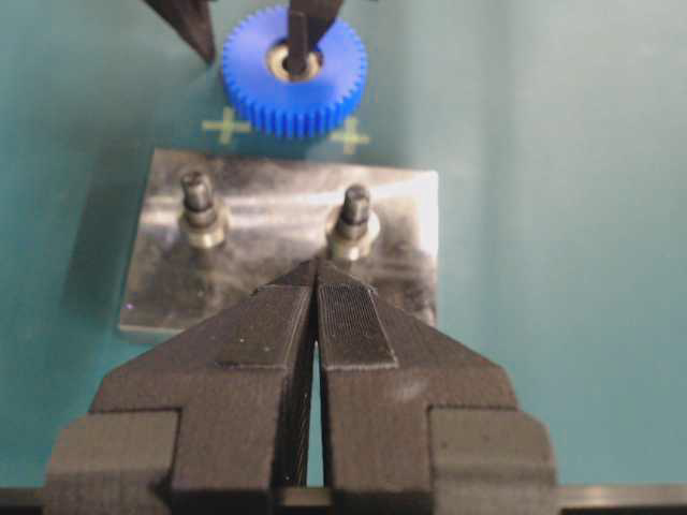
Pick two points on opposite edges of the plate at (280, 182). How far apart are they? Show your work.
Real size ≈ 14.6 cm
Edge pixels: (135, 238), (437, 261)
Size in the image = √((437 - 135)² + (261 - 238)²) = 303 px
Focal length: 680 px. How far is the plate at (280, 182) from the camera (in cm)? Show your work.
Depth = focal length × real size / size in the image = 680 × 14.6 / 303 = 32.8 cm
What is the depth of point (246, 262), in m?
0.33
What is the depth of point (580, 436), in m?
0.32
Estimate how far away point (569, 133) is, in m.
0.40
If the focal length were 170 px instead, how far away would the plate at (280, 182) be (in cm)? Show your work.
Depth = focal length × real size / size in the image = 170 × 14.6 / 303 = 8.2 cm
